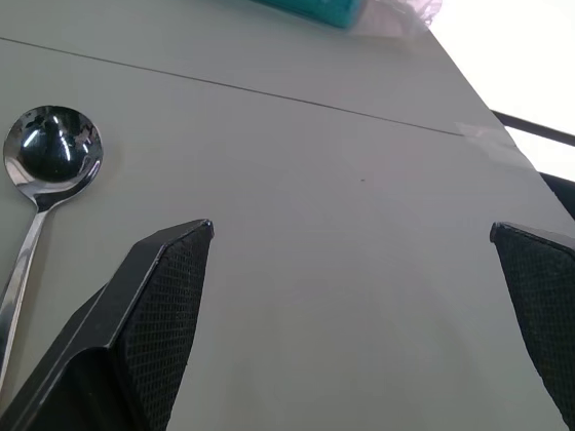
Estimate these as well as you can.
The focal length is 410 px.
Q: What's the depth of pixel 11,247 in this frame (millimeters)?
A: Pixel 11,247 sits about 159 millimeters away.
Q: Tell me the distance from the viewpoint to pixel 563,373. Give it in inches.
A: It's roughly 2.9 inches from the lens.
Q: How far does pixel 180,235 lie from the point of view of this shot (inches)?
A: Pixel 180,235 sits about 3.2 inches away.
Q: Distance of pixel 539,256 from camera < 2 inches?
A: Nope.
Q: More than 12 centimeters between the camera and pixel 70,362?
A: Nope.
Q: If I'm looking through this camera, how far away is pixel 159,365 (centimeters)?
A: About 7.0 centimeters from the camera.
